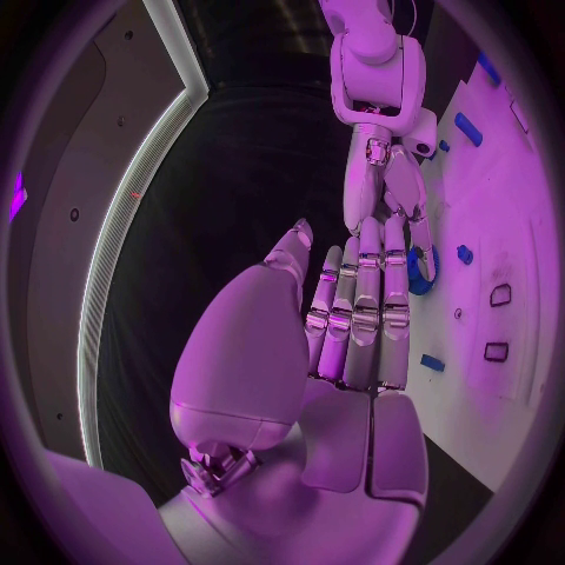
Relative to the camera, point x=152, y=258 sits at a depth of 81.4 centimeters.
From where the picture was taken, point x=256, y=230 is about 71.1 centimeters away.
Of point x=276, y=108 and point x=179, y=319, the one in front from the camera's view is point x=179, y=319.
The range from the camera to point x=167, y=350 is 68.8 centimeters.
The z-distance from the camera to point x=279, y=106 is 87.6 centimeters.
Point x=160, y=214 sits 87.3 centimeters from the camera.
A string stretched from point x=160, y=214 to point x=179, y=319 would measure 64.3 centimeters.
